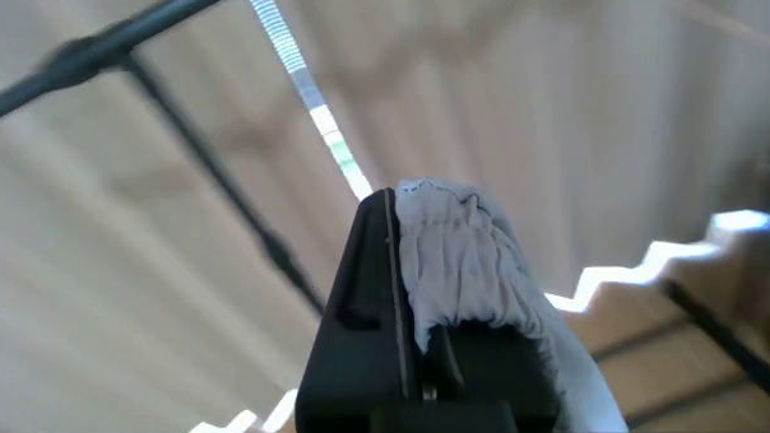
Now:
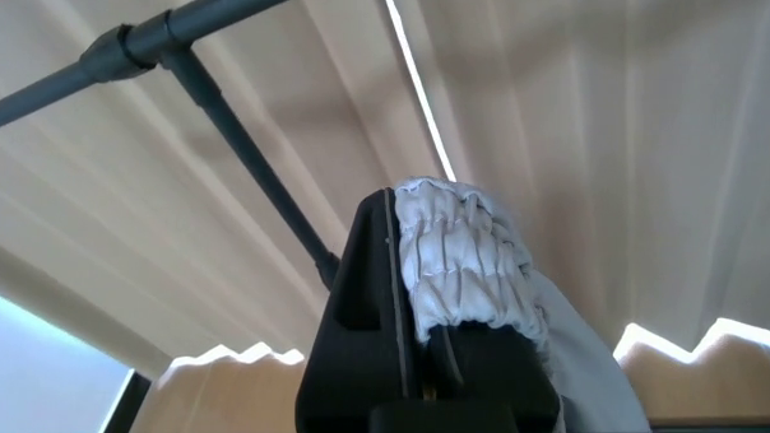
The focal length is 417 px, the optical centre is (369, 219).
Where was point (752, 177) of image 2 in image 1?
[570, 141]
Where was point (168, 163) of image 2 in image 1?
[79, 220]
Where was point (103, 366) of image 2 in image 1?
out of view
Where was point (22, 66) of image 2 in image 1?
out of view
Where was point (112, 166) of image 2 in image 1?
[12, 235]
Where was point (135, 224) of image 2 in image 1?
[40, 300]
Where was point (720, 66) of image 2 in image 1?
[523, 60]
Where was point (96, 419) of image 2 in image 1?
out of view
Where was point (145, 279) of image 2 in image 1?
[53, 368]
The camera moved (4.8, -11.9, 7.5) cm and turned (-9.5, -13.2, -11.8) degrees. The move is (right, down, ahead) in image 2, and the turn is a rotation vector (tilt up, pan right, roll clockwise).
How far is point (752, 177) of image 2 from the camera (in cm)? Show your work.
Match in image 1: (570, 141)
Lens distortion: small
Without the rotation = (570, 141) rotated by (9.5, 13.2, 11.8) degrees = (741, 111)
Parallax in y = 111 - 177 = -66 px
Pixels from centre = 111 - 219 = -108 px
Depth = (focal length × move down - pixels from centre × move ahead) / parallax = (417 × (-11.9) - (-108) × 7.5) / (-66) = (-4962.3 - (-810)) / (-66) = -4152.3 / (-66) = 62.9 cm
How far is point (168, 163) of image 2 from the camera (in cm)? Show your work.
Match in image 1: (79, 220)
Lens distortion: small
Without the rotation = (79, 220) rotated by (9.5, 13.2, 11.8) degrees = (210, 110)
Parallax in y = 110 - 163 = -53 px
Pixels from centre = 110 - 219 = -109 px
Depth = (focal length × move down - pixels from centre × move ahead) / parallax = (417 × (-11.9) - (-109) × 7.5) / (-53) = (-4962.3 - (-817.5)) / (-53) = -4144.8 / (-53) = 78.2 cm
